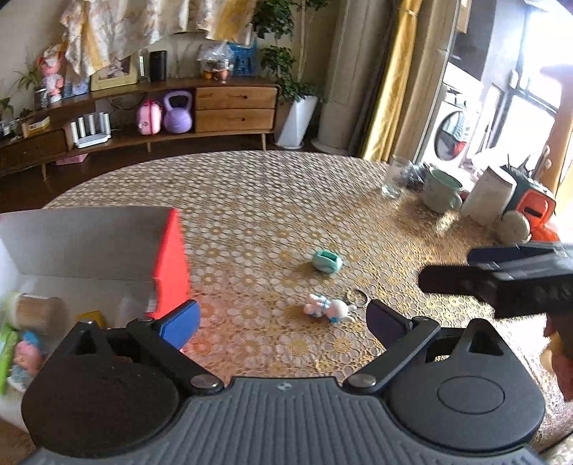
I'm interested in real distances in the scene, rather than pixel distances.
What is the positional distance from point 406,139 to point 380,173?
1319 mm

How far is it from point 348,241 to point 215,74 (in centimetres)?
152.8

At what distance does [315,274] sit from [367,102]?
1.630m

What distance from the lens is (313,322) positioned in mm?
288

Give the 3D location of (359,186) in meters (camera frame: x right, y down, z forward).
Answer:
(0.160, -0.110, 0.550)

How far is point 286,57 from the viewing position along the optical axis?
147.7 centimetres

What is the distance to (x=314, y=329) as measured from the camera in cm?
28.1

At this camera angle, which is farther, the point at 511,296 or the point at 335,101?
the point at 335,101

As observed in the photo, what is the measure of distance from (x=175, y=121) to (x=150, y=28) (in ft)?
2.130

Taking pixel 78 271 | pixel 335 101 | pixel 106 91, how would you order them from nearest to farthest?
1. pixel 78 271
2. pixel 106 91
3. pixel 335 101

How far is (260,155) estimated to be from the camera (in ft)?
1.942

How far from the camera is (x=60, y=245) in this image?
23.4 cm

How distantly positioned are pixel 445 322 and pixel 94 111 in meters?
1.940

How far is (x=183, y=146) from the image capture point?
166.0cm

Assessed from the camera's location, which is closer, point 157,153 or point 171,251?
point 171,251

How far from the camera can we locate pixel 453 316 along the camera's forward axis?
1.025 ft

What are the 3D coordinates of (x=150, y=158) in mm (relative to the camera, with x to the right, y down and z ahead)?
(-849, -504, 1507)

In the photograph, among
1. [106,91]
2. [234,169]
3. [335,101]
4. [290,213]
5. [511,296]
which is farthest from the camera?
[335,101]

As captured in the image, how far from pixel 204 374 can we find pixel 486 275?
141 mm

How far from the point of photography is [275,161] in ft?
1.895

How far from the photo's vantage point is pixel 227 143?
1.766 meters

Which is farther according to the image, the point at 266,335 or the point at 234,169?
the point at 234,169

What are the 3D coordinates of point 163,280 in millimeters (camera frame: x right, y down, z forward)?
(-90, 31, 183)
